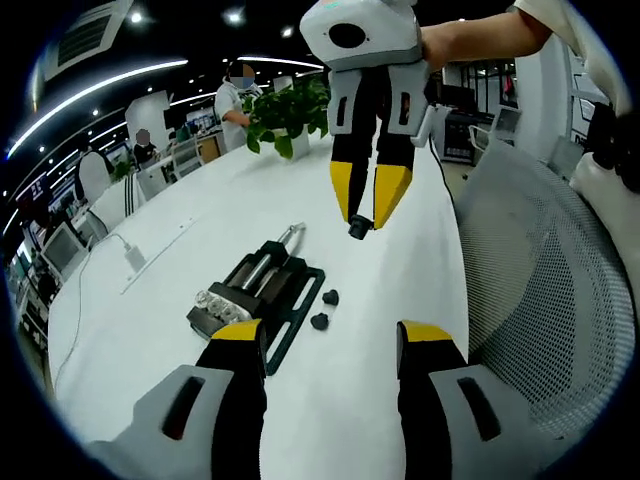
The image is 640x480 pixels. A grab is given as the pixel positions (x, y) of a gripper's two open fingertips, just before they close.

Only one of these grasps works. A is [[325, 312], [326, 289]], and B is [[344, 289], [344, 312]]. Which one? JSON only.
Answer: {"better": "A", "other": "slips"}

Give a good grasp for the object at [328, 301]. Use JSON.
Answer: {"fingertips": [[311, 295], [352, 302]]}

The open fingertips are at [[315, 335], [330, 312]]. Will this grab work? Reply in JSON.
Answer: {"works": true}

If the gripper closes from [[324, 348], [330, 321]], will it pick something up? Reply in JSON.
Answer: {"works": false, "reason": "finger_hits_object"}

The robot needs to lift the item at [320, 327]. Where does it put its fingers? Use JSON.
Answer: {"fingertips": [[302, 328], [338, 317]]}

